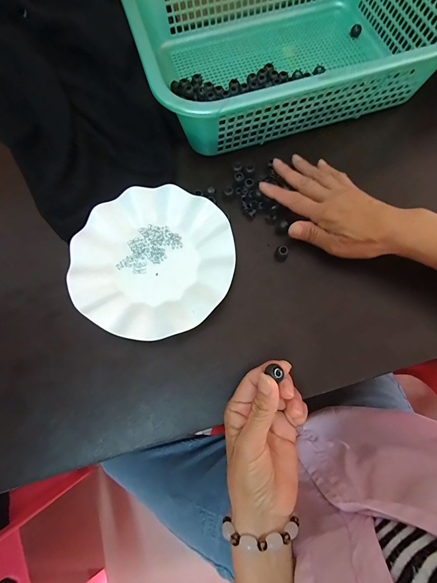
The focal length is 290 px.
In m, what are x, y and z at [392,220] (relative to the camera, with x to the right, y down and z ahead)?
(0.185, -0.075, 0.309)

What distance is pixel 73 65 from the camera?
12.39 inches

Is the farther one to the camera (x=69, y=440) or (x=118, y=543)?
(x=118, y=543)

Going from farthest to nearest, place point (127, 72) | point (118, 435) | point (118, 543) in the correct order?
1. point (118, 543)
2. point (127, 72)
3. point (118, 435)

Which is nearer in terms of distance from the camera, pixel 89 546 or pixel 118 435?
pixel 118 435

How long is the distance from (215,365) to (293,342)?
0.305 feet

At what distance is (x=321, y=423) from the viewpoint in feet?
1.301

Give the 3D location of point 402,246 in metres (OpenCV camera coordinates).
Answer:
(0.193, -0.047, 0.305)

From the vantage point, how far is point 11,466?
286 mm

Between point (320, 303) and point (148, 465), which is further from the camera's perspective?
point (148, 465)

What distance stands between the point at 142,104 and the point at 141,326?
262 mm

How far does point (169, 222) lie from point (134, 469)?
419mm

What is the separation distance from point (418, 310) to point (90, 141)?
0.422 m

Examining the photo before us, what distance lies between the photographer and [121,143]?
349mm

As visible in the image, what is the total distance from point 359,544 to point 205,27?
25.94 inches

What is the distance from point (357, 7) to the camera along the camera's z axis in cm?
45.7

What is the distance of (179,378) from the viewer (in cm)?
31.7

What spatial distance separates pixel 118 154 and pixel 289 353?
0.309 m

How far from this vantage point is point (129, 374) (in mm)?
320

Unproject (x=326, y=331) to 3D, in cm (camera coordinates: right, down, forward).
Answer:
(12.6, 4.6, 33.8)

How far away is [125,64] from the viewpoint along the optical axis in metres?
0.328

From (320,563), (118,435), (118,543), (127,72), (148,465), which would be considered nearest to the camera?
(320,563)

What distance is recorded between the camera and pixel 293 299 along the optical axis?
35.1cm
